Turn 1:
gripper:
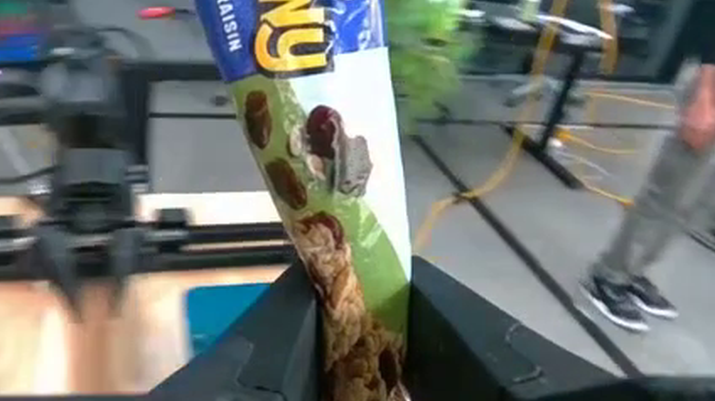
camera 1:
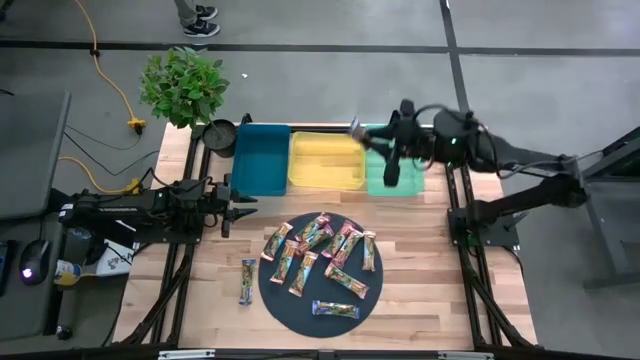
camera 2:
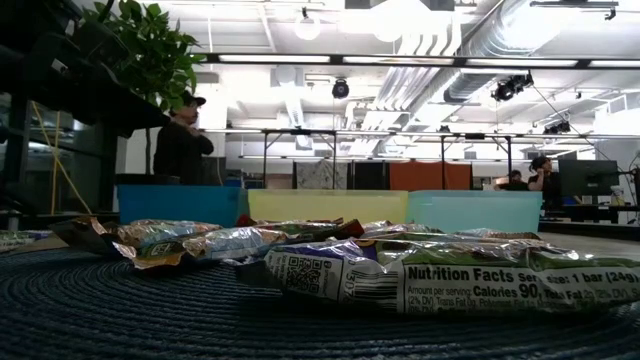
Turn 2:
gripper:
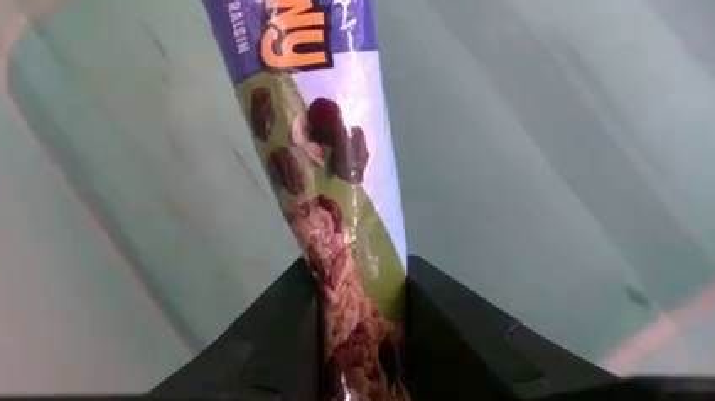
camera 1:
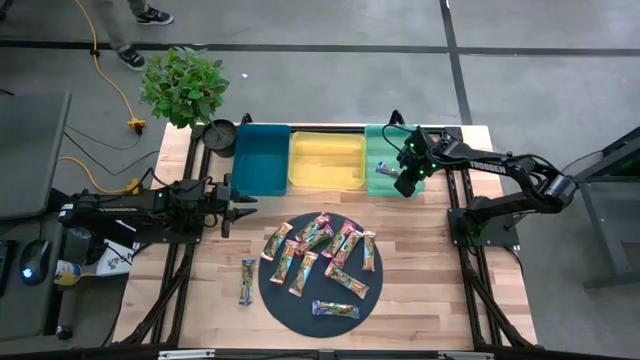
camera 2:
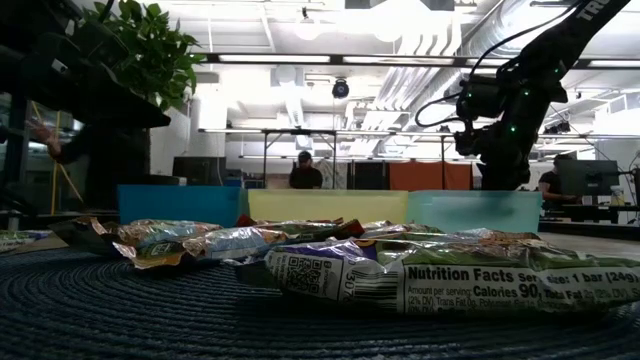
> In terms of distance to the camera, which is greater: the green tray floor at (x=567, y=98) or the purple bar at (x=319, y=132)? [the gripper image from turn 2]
the green tray floor
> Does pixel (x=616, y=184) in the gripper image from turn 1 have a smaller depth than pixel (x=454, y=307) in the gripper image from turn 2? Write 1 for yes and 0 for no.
0
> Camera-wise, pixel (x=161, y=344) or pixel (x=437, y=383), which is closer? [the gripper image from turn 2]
pixel (x=437, y=383)
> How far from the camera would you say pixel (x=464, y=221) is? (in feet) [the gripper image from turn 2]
0.5 feet
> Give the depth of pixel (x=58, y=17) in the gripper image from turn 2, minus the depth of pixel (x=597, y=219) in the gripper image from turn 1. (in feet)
-9.2 feet
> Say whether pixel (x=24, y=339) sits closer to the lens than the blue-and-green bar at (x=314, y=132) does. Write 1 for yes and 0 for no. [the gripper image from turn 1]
0
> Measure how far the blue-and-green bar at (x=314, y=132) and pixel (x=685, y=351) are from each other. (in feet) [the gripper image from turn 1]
8.4 feet
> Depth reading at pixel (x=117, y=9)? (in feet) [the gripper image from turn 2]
0.5 feet
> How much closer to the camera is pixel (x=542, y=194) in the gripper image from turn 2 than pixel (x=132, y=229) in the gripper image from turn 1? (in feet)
1.1 feet
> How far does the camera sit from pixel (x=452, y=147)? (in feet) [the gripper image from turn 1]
11.0 feet
